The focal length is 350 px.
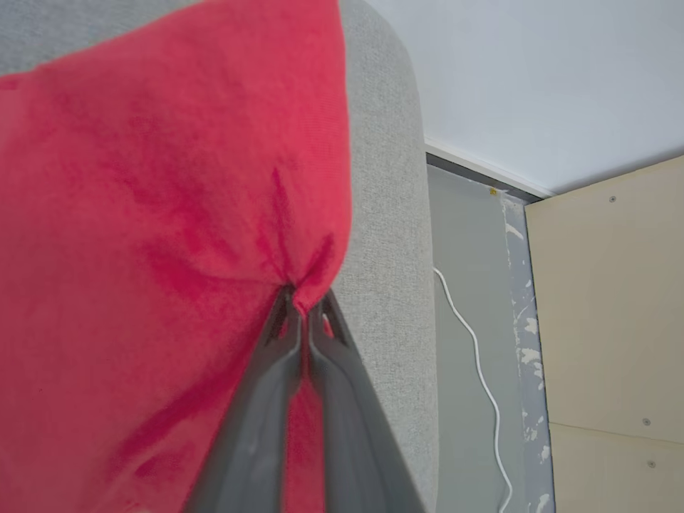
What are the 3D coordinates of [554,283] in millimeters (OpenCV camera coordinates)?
(560, 74, 956)

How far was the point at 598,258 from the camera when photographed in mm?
871

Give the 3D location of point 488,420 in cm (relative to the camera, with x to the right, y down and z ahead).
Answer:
(33.3, 37.4, 79.0)

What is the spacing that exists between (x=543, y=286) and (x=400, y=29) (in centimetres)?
78.4

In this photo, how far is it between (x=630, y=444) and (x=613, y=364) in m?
0.18

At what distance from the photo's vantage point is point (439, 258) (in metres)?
0.81

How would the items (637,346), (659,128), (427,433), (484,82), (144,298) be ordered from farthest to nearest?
(637,346) → (659,128) → (484,82) → (427,433) → (144,298)

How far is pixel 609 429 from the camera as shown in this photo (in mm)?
799

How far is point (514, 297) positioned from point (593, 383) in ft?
0.87

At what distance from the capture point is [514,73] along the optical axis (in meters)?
0.56

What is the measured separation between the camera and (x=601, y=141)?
0.73 meters

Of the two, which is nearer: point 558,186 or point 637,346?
point 637,346

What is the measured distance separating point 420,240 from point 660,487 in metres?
0.88

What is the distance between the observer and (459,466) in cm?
71.4

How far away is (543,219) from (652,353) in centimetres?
41.2

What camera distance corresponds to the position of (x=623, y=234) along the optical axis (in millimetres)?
831

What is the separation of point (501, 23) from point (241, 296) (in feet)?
1.75

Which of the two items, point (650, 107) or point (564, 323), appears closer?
point (650, 107)

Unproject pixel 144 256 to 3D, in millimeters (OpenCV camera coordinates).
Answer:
(-63, 0, 108)

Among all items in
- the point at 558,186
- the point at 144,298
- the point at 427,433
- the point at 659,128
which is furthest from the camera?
the point at 558,186

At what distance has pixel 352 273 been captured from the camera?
0.783 ft

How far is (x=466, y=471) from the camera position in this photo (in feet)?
2.37

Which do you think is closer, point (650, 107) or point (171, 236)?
point (171, 236)
